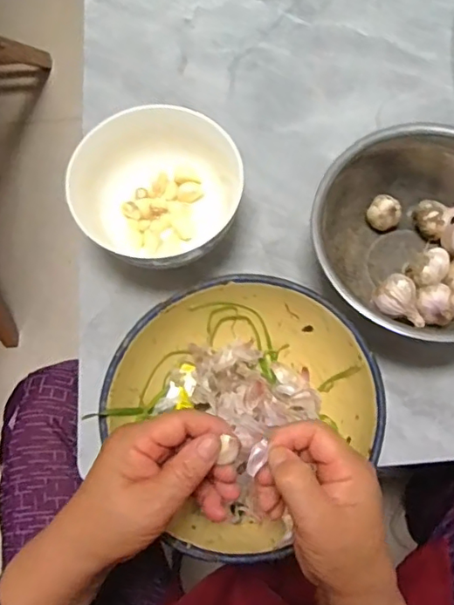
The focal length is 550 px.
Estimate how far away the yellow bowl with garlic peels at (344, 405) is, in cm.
41.5
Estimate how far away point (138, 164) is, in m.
0.438
